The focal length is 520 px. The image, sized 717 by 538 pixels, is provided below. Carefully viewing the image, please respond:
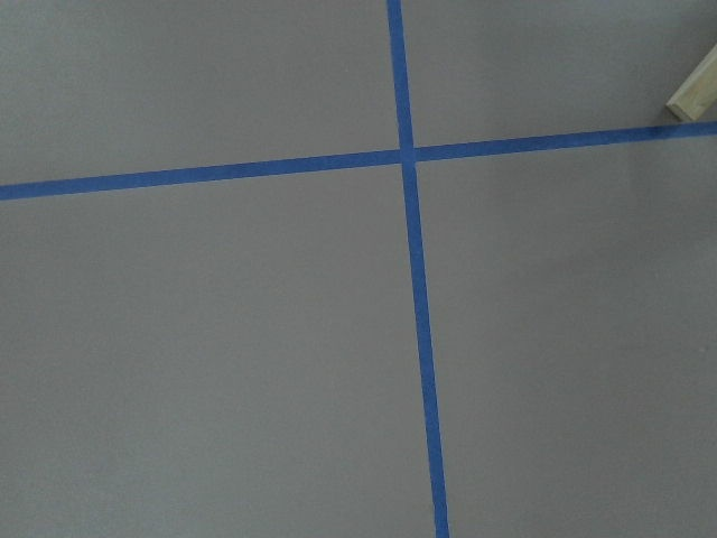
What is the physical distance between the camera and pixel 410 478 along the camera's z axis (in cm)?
37.7

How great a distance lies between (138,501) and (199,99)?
28.8 cm

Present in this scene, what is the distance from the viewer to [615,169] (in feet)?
1.226

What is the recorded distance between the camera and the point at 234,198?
1.196 ft

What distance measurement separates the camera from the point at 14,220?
36.0cm

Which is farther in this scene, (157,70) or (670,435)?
(670,435)

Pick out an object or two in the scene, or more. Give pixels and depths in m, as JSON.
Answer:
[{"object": "wooden rack", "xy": [695, 94], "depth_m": 0.356}]

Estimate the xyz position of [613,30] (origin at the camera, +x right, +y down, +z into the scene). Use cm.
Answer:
(18.2, -17.1, 36.9)

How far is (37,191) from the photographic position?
359 millimetres

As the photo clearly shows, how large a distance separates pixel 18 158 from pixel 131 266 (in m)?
0.107

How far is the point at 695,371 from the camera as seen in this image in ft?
1.255

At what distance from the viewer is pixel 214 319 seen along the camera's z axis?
1.205 ft

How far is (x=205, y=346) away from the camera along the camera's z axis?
36.8 cm

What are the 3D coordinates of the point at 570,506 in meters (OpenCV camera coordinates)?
(0.157, 0.173, 0.383)

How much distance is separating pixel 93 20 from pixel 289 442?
32.4 cm

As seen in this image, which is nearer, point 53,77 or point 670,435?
point 53,77

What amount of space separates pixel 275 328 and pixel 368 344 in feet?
0.220
